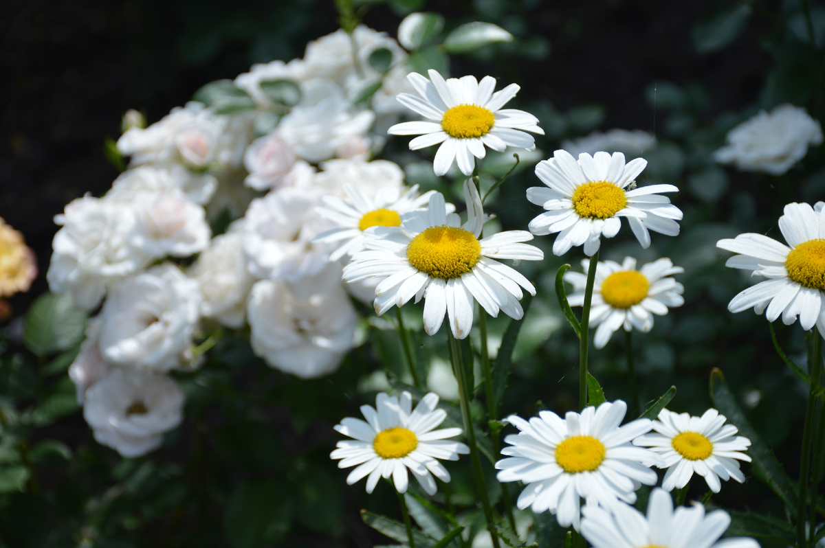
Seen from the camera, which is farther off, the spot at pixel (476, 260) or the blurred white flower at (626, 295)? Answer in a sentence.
Between the spot at pixel (476, 260) and the blurred white flower at (626, 295), the one lying at greater depth is the blurred white flower at (626, 295).

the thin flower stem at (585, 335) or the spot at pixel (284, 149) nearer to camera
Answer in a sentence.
Between the thin flower stem at (585, 335) and the spot at pixel (284, 149), the one that comes first in depth is the thin flower stem at (585, 335).

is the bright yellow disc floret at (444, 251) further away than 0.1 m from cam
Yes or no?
yes

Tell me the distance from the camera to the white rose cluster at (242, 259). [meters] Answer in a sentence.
The white rose cluster at (242, 259) is at a depth of 0.470 m.

